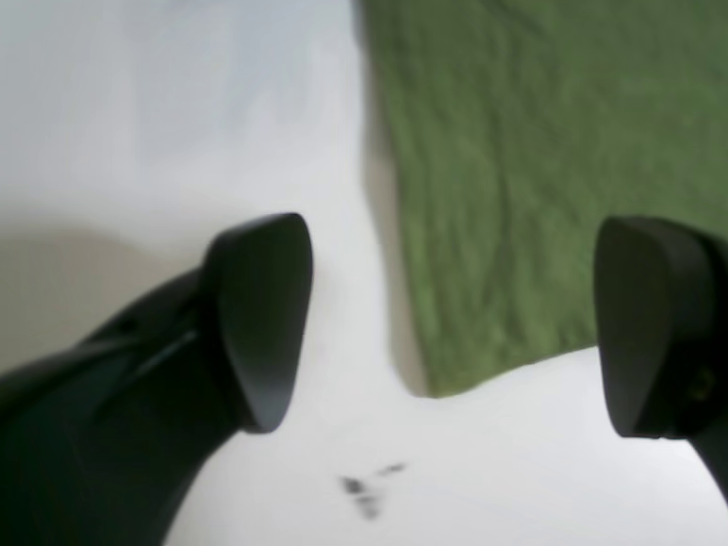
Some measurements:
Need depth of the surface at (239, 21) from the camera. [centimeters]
18cm

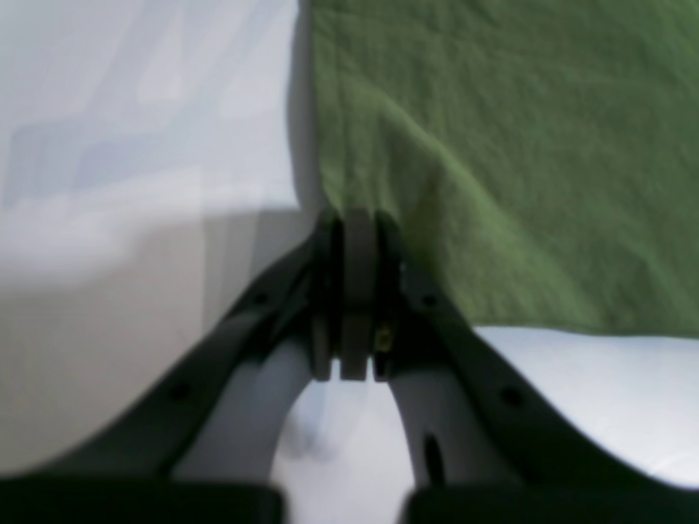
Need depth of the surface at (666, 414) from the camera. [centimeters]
13cm

